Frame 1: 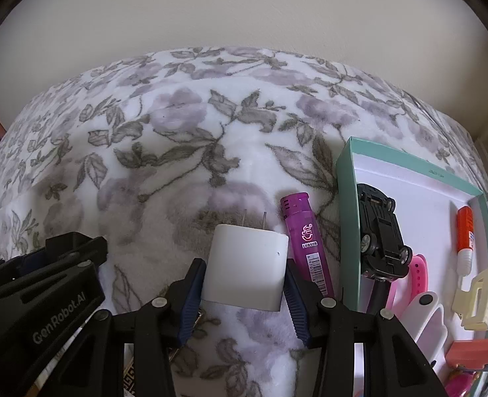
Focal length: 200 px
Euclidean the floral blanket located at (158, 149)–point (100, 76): 28.9 cm
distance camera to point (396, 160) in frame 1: 13.4 cm
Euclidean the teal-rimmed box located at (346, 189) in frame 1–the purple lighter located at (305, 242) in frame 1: 4.6 cm
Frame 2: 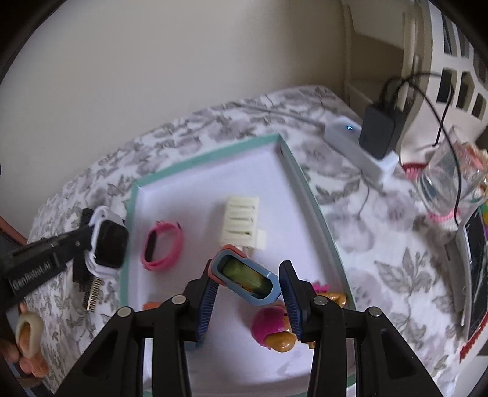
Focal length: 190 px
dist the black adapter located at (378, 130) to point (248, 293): 21.0 cm
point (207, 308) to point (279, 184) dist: 17.6 cm
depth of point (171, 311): 6.8 cm
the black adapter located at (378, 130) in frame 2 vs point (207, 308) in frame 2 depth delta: 7.3 cm
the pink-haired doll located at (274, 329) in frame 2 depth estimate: 11.7 cm
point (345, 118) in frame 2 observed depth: 23.3 cm
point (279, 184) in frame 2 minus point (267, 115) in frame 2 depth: -8.5 cm
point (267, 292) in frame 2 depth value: 9.4 cm
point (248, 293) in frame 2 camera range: 9.2 cm
